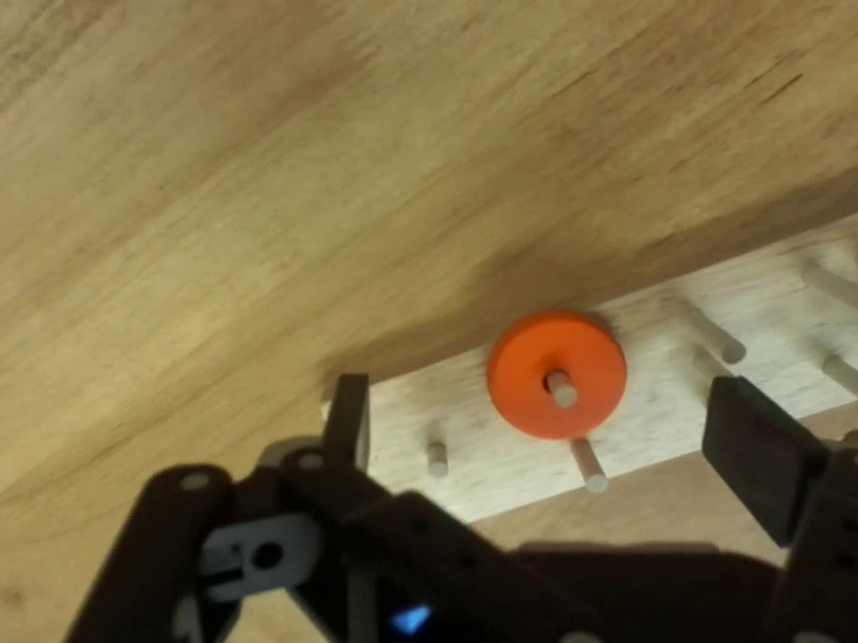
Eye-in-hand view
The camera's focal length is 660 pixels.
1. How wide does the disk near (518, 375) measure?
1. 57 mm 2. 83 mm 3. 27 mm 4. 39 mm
4.
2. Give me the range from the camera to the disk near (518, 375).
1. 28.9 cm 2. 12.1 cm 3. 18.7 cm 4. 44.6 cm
3.
